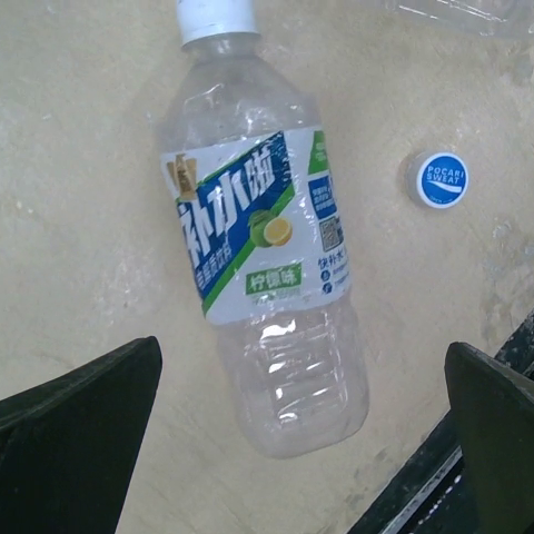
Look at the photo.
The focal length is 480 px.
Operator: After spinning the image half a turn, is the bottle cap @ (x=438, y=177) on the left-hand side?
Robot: yes
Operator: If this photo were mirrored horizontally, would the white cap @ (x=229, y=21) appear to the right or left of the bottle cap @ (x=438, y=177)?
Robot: right
